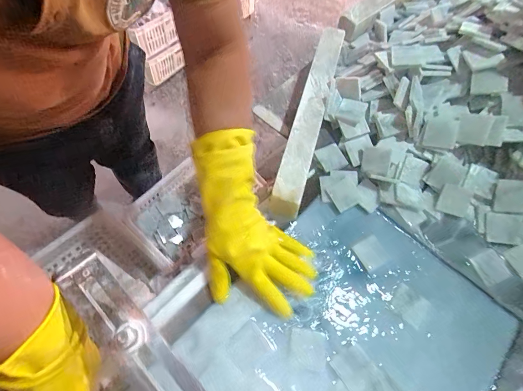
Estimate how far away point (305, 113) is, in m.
0.551
